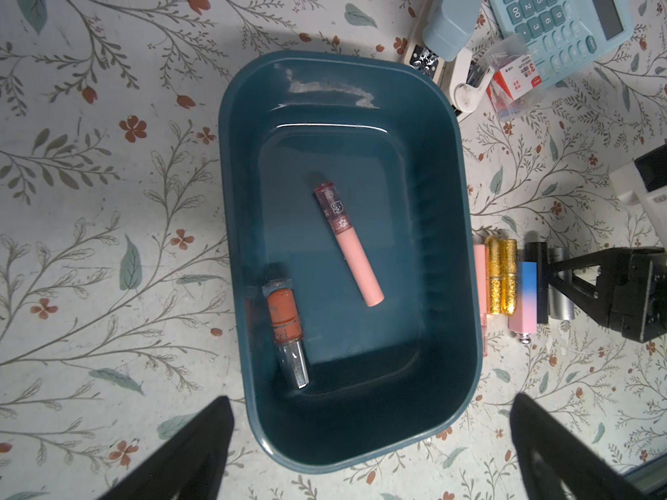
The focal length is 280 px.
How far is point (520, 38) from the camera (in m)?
0.29
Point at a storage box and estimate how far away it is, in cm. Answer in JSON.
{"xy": [440, 181], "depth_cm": 23.5}
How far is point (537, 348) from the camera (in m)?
0.32
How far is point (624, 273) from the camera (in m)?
0.23
